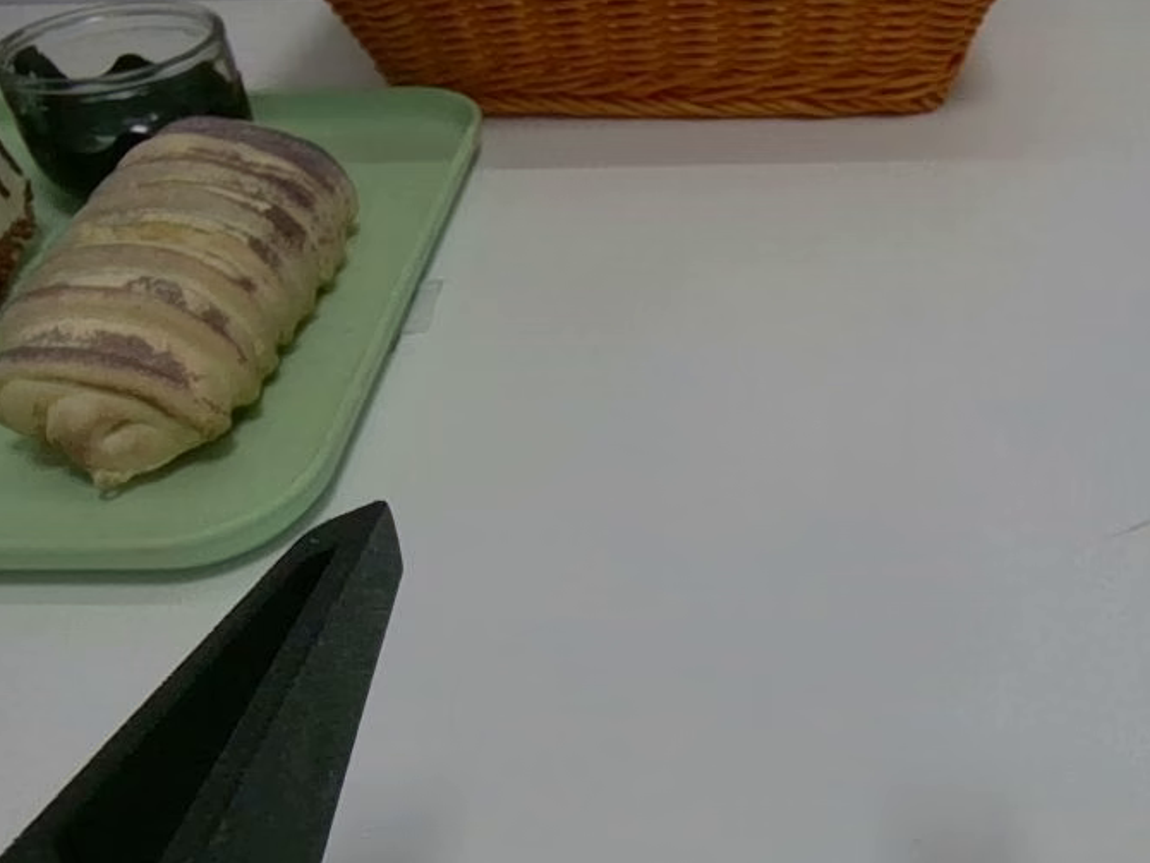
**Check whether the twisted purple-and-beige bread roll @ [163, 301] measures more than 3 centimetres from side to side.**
Yep

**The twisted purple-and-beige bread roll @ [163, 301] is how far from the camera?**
Around 28.1 centimetres

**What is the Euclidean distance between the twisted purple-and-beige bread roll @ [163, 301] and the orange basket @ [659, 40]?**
Around 22.4 centimetres

